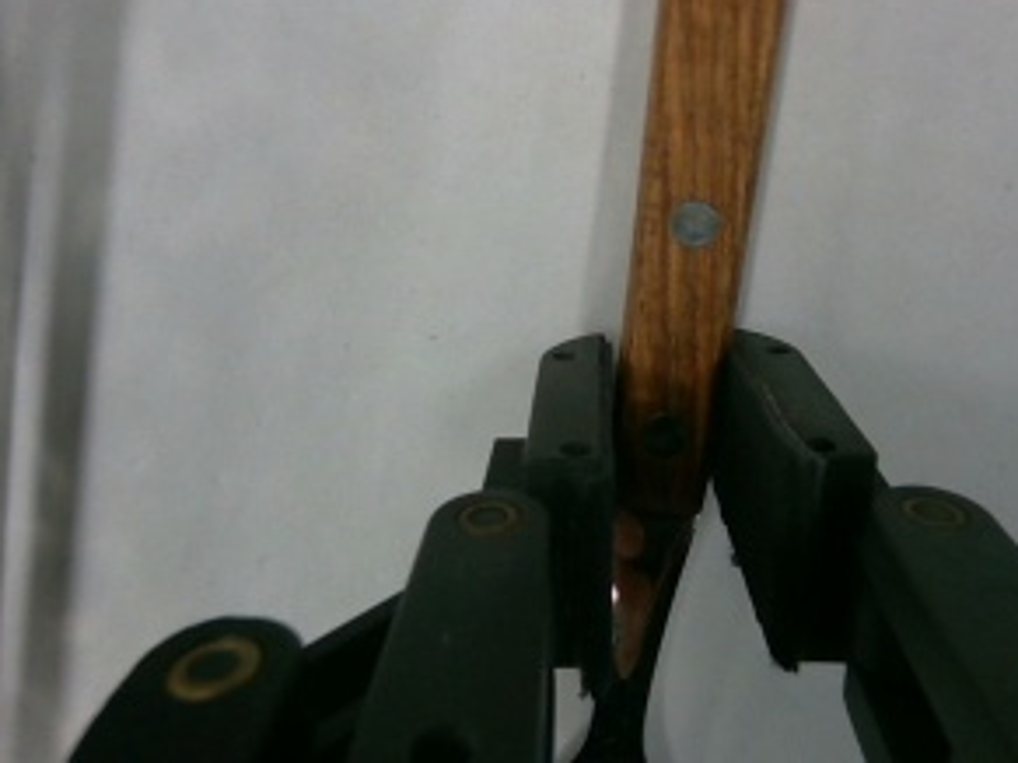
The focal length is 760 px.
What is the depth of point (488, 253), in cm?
10.5
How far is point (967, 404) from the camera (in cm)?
10.4
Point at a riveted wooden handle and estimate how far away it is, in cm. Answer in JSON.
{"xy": [701, 187], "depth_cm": 8.1}
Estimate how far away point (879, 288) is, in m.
0.102
